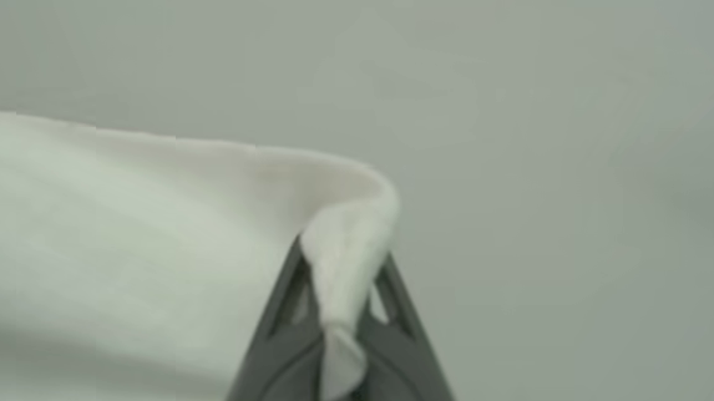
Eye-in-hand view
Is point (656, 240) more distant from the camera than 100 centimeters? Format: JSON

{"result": false}

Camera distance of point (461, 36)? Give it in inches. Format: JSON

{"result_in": 22.2}

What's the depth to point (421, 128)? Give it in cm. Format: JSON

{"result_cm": 58.4}

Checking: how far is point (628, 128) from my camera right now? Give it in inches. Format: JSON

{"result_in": 22.9}

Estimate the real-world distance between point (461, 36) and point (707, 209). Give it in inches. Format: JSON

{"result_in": 11.5}

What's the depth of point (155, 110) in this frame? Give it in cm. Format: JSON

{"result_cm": 58.1}

